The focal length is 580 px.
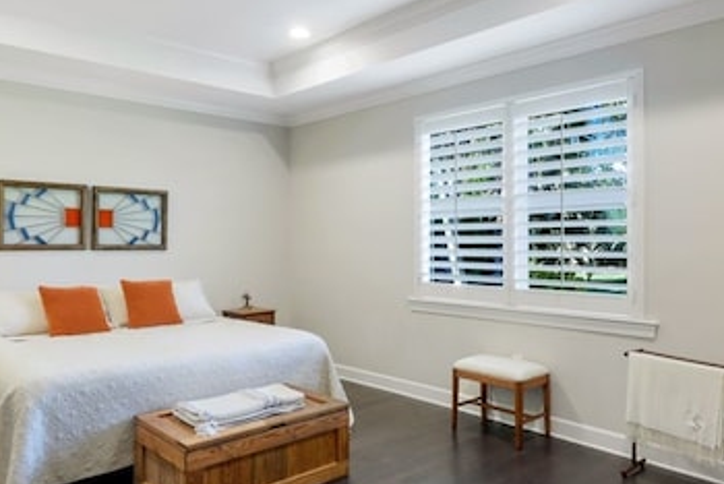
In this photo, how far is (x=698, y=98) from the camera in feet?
10.7

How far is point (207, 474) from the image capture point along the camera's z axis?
2.66 metres

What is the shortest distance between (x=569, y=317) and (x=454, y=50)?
192 cm

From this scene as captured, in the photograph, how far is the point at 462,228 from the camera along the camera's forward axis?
4.46 metres

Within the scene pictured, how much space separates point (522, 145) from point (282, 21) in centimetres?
188

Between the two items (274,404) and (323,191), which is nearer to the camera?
(274,404)

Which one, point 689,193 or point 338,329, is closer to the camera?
point 689,193

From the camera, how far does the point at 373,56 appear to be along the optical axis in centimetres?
421

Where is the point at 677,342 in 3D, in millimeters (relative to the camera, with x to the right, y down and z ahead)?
(1811, 579, 3334)

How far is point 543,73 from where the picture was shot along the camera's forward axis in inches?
156

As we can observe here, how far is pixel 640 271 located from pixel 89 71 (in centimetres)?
409

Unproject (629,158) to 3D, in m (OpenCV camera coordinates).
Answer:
(1.61, -0.50, 3.52)

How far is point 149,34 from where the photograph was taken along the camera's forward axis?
4300 mm

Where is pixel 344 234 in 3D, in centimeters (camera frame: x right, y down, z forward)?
(-16, -6, 545)

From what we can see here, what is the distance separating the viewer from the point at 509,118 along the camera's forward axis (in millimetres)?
4143

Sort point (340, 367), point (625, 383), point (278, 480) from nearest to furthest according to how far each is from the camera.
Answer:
point (278, 480) < point (625, 383) < point (340, 367)

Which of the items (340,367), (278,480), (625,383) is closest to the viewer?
(278,480)

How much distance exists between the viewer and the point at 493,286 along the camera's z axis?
429 centimetres

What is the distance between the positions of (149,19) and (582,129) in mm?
2980

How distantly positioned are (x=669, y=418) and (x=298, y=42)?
357cm

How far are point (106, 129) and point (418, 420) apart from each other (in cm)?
341

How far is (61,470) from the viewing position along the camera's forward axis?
9.07ft
